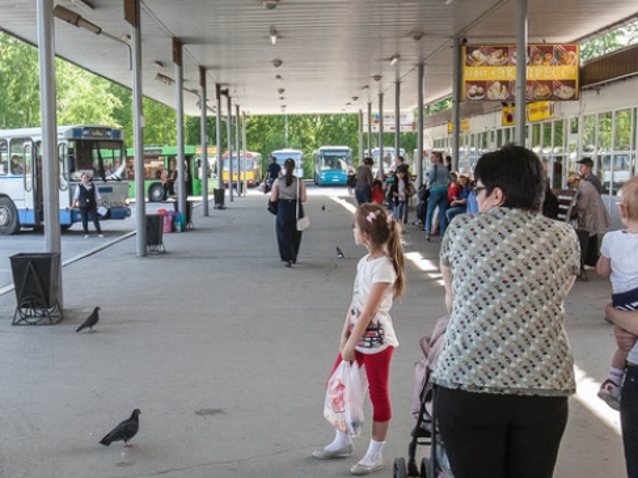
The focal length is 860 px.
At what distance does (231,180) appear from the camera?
127ft

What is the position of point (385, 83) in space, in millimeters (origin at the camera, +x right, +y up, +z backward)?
(2575, 6048, -33688)

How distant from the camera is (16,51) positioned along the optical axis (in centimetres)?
5735

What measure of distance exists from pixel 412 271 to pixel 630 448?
10420mm

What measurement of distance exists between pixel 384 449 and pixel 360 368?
29.3 inches

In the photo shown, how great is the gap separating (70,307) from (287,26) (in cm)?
1116

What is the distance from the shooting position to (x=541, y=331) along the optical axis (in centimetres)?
292

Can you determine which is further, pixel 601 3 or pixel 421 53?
pixel 421 53

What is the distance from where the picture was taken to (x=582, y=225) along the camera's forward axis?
40.6 ft

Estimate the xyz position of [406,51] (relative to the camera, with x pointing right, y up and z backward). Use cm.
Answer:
(243, 521, -2418)

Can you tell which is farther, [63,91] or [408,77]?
[63,91]

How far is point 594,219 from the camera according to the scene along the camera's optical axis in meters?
12.3

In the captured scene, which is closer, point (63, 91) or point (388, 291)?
point (388, 291)

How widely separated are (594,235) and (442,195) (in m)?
7.06

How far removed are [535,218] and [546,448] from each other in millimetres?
783

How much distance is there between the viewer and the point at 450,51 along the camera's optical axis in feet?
79.8

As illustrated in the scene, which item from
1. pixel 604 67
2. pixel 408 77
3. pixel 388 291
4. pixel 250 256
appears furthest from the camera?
pixel 408 77

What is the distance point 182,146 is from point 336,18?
4.95 metres

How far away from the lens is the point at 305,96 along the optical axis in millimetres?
39939

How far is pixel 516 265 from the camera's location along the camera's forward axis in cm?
288

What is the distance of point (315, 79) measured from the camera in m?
32.0

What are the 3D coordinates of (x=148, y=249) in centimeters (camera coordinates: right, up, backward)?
(-333, -21, -1666)

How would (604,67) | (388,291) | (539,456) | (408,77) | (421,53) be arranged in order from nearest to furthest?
(539,456)
(388,291)
(604,67)
(421,53)
(408,77)
